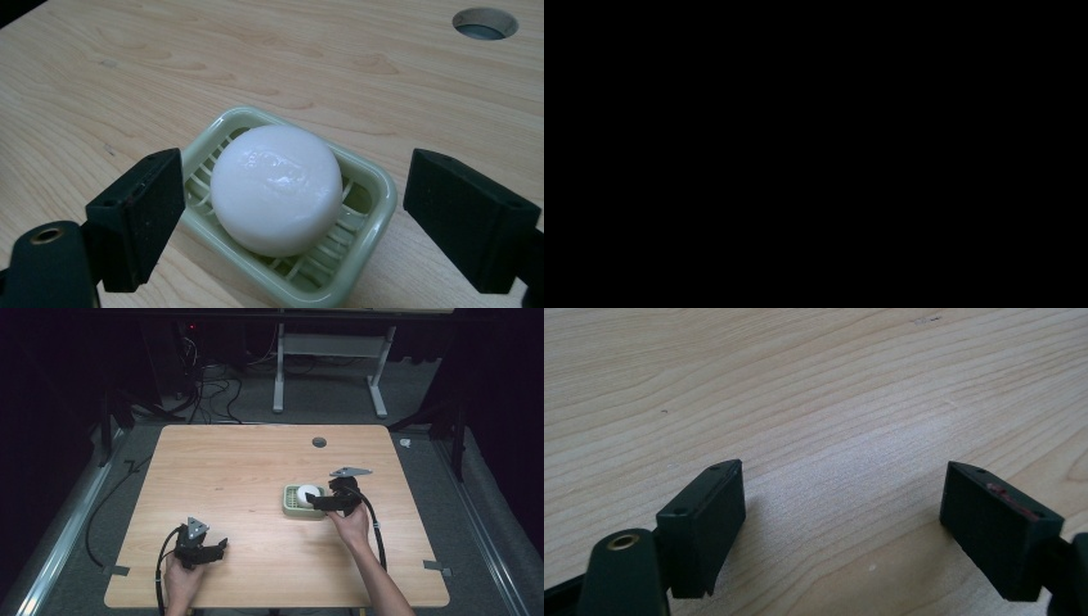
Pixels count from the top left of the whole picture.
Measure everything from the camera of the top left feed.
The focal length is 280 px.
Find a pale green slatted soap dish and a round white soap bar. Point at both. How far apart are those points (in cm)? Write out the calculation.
Pale green slatted soap dish: at (368, 212), depth ≈ 14.6 cm
Round white soap bar: at (276, 186), depth ≈ 12.9 cm
Offset in the image plane ≈ 5.1 cm
Depth offset = 14.6 - 12.9 = 1.7 cm
Distance = √(offset in the image plane² + depth offset²) = √(5.1² + 1.7²) = 5.4 cm
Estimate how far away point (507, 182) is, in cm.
16.7
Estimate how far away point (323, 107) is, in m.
0.221
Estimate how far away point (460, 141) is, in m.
0.187
